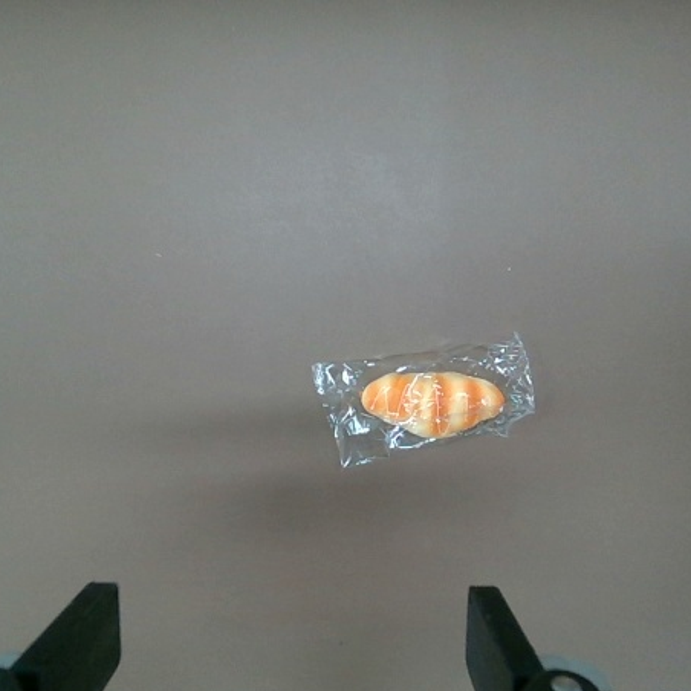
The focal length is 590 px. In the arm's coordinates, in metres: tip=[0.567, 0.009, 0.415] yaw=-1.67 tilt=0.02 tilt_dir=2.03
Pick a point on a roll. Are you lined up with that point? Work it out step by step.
Roll: at (434, 401)
Going straight down, the gripper lands at: (326, 354)
Gap right in the image ≈ 0.099 m
Gap up in the image ≈ -0.040 m
Image right, in the arm's axes = (cos(yaw), sin(yaw)) = (cos(-1.67), sin(-1.67)) = (-0.099, -0.995)
Image up, in the arm's axes = (-sin(yaw), cos(yaw)) = (0.995, -0.099)
Move = gap right * image right + gap up * image up = 0.099 * (-0.099, -0.995) + (-0.040) * (0.995, -0.099) = (-0.050, -0.095) m
New position = tip + move = (0.567, 0.009) + (-0.050, -0.095) = (0.517, -0.086) m
Length of the move = sqrt((-0.050)^2 + (-0.095)^2) = 0.107 m
Lined up (within 0.02 m)? 0.107 >= 0.02, so no
